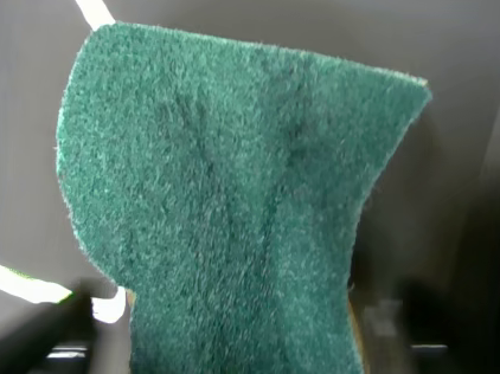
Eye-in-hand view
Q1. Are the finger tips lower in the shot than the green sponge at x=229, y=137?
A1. Yes

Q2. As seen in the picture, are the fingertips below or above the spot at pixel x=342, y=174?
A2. Below

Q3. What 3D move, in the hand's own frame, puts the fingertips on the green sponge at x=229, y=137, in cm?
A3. Left by 0.3 centimetres, up by 4.4 centimetres, back by 0.3 centimetres

